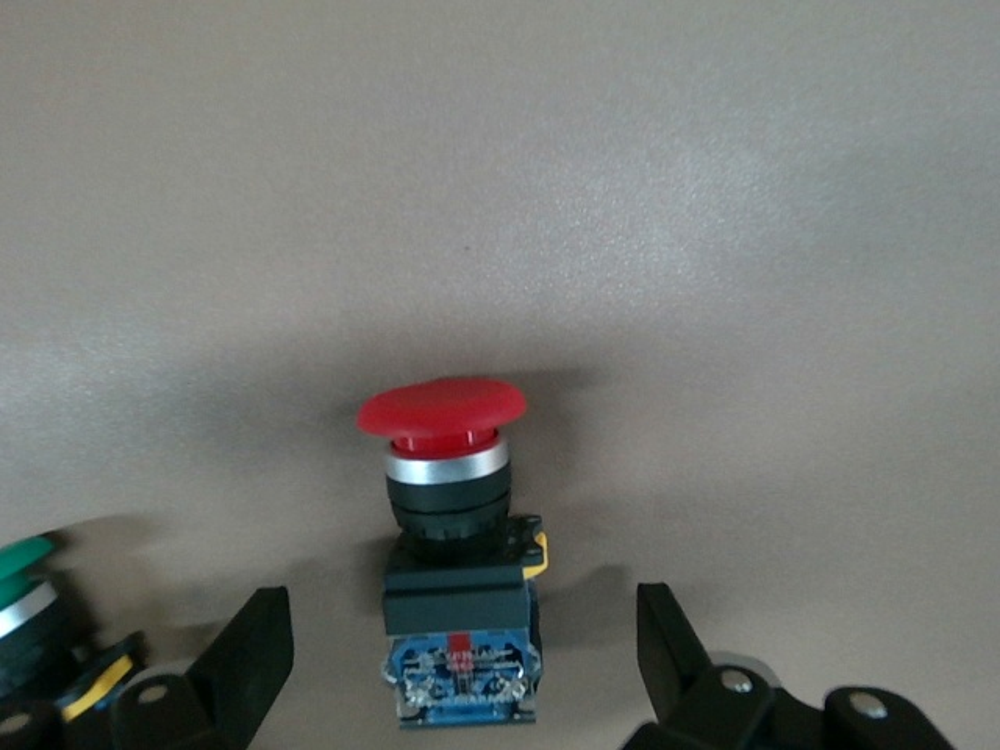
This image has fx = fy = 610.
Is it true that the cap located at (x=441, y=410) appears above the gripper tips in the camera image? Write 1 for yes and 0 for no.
1

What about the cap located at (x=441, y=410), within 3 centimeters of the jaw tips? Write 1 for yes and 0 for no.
0

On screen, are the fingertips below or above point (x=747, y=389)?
below

